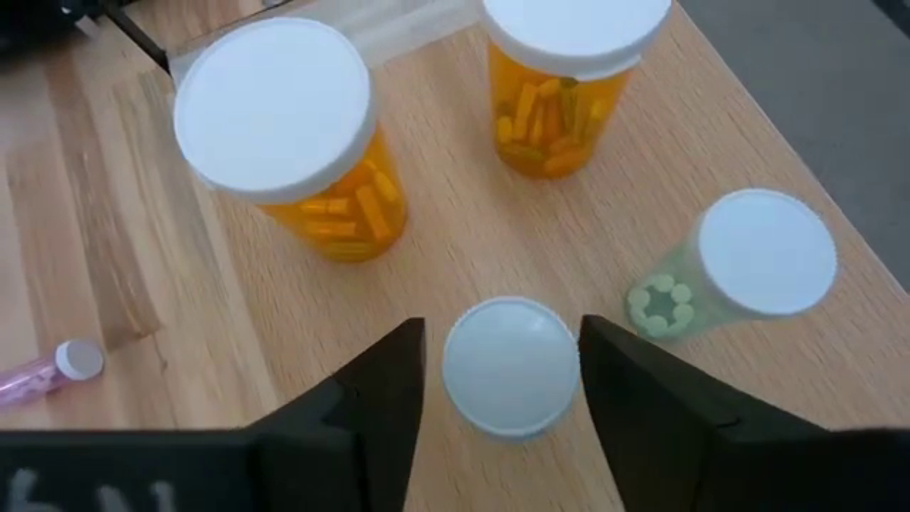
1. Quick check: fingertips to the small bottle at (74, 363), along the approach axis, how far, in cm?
14.6 cm from the fingertips.
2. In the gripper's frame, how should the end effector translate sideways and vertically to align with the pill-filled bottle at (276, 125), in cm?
The gripper should go 5.0 cm left and 4.7 cm up.
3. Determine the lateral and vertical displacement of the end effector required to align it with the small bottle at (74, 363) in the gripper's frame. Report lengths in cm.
The sideways and vertical offset from the gripper's axis to the small bottle at (74, 363) is 25.2 cm left and 10.6 cm down.
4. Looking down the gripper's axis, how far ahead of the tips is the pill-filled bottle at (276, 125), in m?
Roughly 0.006 m ahead of the tips.
